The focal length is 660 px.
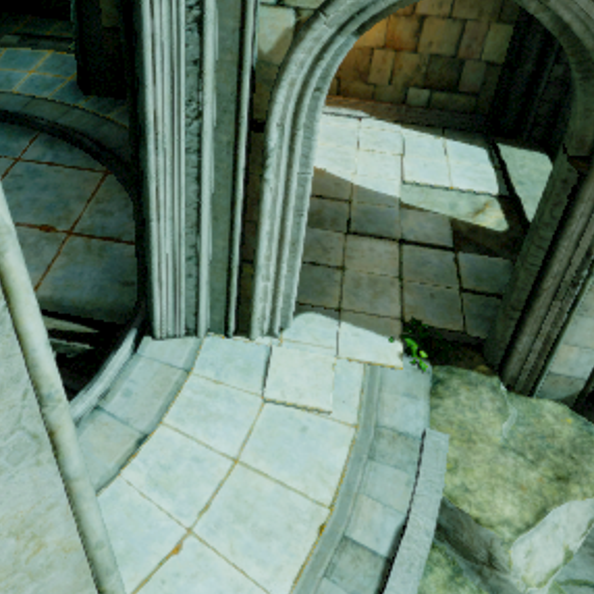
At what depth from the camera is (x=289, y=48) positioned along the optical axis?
5.77 m

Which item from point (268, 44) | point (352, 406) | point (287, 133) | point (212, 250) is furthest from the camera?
point (352, 406)

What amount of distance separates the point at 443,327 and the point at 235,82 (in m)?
4.51

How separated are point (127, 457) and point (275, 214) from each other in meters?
2.98

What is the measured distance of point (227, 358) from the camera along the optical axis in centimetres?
829

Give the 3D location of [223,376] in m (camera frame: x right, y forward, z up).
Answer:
(-0.91, 8.10, -0.88)

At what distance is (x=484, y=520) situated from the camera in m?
7.51

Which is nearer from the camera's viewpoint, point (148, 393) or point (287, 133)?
point (287, 133)

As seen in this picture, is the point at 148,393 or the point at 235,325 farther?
the point at 235,325

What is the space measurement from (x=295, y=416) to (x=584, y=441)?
10.5ft

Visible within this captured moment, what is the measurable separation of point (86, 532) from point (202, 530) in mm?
4529

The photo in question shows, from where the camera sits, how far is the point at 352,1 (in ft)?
17.8

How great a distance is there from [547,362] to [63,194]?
724 centimetres

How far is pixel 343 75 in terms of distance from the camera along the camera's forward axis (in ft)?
40.6

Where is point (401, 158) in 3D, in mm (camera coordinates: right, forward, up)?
(1822, 11764, 2498)

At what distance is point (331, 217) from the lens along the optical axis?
410 inches

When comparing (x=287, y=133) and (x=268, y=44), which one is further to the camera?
(x=287, y=133)

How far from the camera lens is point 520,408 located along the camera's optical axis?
8.47 meters

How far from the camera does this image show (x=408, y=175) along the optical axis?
11399 mm

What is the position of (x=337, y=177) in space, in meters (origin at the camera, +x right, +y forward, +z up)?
(0.65, 11.11, 2.05)

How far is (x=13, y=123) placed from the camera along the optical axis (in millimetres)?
11455

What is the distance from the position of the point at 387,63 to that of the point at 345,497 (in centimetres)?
807

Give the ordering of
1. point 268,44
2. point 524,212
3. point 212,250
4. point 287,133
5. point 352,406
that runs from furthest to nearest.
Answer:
1. point 524,212
2. point 352,406
3. point 212,250
4. point 287,133
5. point 268,44
